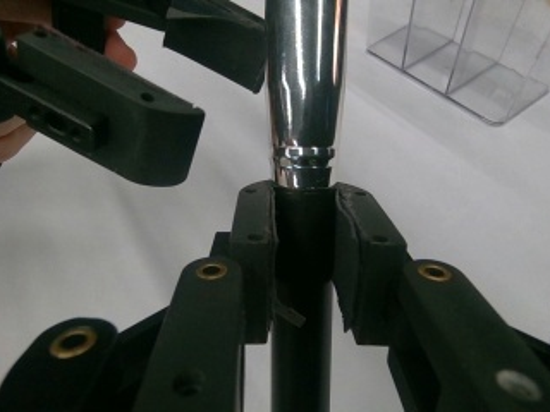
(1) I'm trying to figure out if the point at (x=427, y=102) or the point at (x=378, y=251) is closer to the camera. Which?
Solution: the point at (x=378, y=251)
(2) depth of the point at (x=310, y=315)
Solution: 0.09 meters
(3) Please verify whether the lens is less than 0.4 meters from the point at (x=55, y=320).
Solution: yes
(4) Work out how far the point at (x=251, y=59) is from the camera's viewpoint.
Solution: 0.13 meters
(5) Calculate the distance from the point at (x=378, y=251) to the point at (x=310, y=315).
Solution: 0.03 meters
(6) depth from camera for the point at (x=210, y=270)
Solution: 0.07 meters
